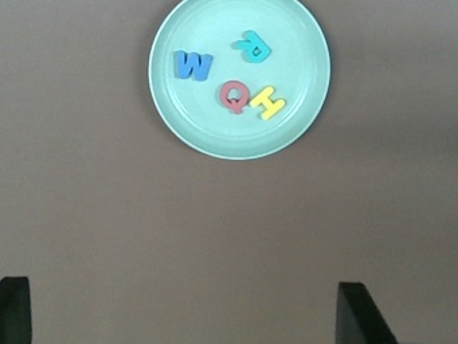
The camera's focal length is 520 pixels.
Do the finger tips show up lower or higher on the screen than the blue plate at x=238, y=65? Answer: lower
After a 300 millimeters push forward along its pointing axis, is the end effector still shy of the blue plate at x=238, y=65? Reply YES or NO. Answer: YES
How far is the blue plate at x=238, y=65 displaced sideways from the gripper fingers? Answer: 3.3 centimeters to the right
